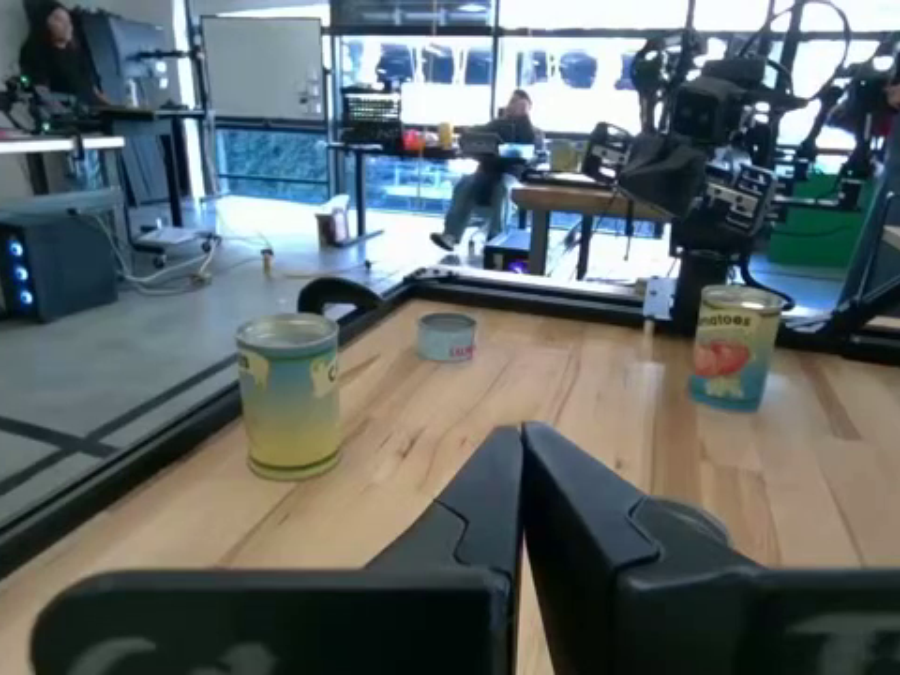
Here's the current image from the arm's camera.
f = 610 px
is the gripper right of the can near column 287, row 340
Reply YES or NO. YES
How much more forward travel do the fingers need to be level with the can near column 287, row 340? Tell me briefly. 277mm ahead.
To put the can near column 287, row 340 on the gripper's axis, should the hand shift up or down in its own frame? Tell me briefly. It's down in the gripper's frame.
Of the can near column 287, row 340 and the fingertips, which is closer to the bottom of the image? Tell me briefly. The fingertips are closer to the bottom edge than the can near column 287, row 340.
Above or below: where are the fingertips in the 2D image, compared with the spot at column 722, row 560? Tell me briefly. In the 2D image, the fingertips are above the spot at column 722, row 560.
